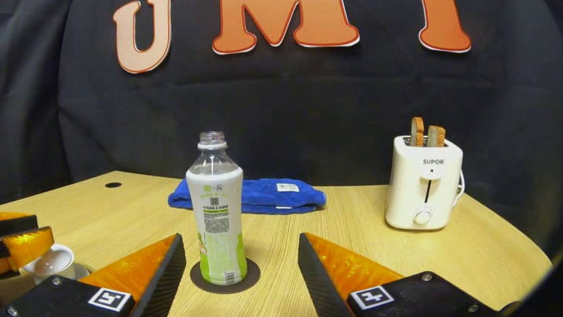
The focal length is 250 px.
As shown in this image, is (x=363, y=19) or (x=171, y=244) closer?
(x=171, y=244)

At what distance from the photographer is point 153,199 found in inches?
15.34

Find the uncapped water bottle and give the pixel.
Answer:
[218,217]

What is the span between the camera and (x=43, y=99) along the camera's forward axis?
453mm

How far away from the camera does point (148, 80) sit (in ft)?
1.439

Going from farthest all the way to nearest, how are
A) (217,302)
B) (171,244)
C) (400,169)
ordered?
(400,169)
(217,302)
(171,244)

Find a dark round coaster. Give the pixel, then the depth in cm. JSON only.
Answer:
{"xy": [252, 272], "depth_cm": 22.6}

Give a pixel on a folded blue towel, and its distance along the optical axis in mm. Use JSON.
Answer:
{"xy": [266, 193], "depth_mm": 381}

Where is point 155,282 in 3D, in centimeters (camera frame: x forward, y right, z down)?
(8.3, -5.2, 6.6)

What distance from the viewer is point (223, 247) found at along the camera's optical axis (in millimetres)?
181

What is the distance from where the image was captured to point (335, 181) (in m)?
0.445

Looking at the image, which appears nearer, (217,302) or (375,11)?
(217,302)

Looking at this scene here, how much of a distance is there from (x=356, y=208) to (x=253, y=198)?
0.164 m

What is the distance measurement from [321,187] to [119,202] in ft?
1.263

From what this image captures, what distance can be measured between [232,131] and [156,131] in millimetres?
194

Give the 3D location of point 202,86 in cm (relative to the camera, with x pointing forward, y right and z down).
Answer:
(42.0, -15.0, -15.5)

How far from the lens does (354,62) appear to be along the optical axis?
34.6 centimetres

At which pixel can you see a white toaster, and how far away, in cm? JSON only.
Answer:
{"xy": [424, 184], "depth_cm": 25.3}

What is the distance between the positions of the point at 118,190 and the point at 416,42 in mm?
654

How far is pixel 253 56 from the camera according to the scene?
1.235ft

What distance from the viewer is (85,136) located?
0.541 m
